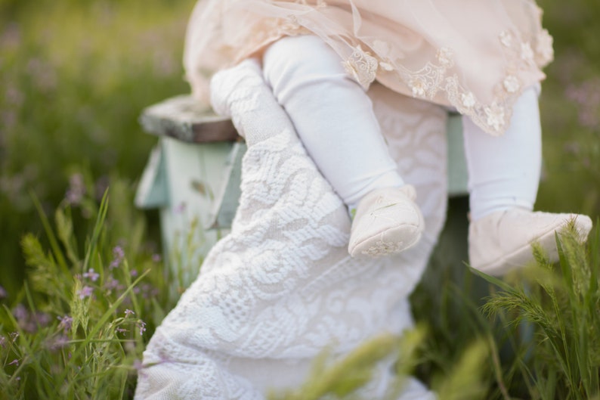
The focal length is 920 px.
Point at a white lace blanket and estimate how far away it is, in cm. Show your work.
Location: (297, 271)
Edges: (172, 398), (444, 113)
Apparent span = √((444 - 172)² + (398 - 113)²) = 394 px
Real span ≈ 35.9 cm
Depth = focal length · real span / apparent span = 920 · 35.9 / 394 = 83.8 cm
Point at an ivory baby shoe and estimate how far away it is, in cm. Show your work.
Location: (517, 237)
Edges: (468, 249), (591, 219)
Apparent span = √((591 - 468)² + (249 - 219)²) = 127 px
Real span ≈ 11.4 cm
Depth = focal length · real span / apparent span = 920 · 11.4 / 127 = 82.6 cm
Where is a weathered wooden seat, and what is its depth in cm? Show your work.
Location: (217, 168)
Edges: (144, 170), (464, 159)
Apparent span = √((464 - 144)² + (170 - 159)²) = 320 px
Real span ≈ 34.6 cm
Depth = focal length · real span / apparent span = 920 · 34.6 / 320 = 99.5 cm
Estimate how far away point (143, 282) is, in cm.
95.5
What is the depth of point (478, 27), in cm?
87.2
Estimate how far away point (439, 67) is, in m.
0.835
